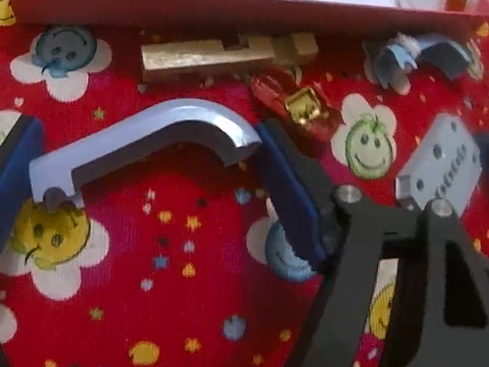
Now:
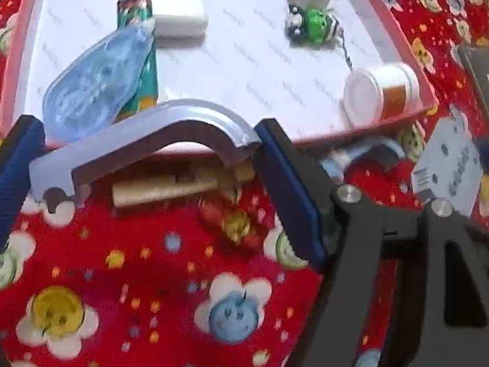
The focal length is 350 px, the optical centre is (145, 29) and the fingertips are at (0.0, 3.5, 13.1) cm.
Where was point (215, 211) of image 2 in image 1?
[272, 92]
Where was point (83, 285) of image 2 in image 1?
[91, 191]
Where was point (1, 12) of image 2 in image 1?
out of view
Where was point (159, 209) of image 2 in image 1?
[201, 85]
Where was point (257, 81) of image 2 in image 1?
out of view
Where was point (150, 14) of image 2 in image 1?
out of view
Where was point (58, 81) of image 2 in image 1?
out of view
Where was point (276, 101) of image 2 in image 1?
out of view
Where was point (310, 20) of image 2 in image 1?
out of view
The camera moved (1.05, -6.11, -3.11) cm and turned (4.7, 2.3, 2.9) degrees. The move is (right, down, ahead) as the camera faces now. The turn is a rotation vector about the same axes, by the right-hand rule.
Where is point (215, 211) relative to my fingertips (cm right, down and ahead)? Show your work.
In image 1: (272, 92)
Lens distortion: too large to triangulate
Depth by eye: about 16.4 cm
Right of the camera: about 3.7 cm
Down from the camera: about 9.6 cm
From the fingertips = (right, down, depth) - fingertips = (3.7, 9.6, 16.4) - (0.0, 3.5, 13.1) = (3.7, 6.1, 3.3) cm
Would closing now pinch that exact spot? no
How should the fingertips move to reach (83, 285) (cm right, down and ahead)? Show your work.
In image 1: (91, 191)
Lens distortion: too large to triangulate
Depth by eye: about 13.6 cm
Right of the camera: about -3.0 cm
Down from the camera: about 12.5 cm
From the fingertips = (right, down, depth) - fingertips = (-3.0, 12.5, 13.6) - (0.0, 3.5, 13.1) = (-3.0, 9.0, 0.5) cm
Would closing now pinch that exact spot? no
